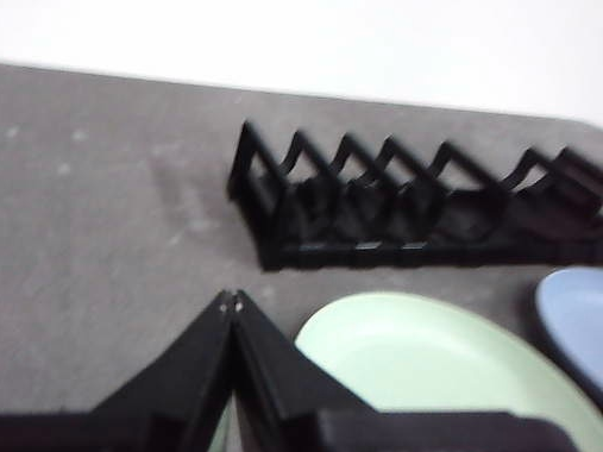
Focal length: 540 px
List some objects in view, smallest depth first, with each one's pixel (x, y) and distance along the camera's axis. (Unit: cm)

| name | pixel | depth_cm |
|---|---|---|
| blue plate | [569, 301] | 47.0 |
| black dish rack | [356, 207] | 50.5 |

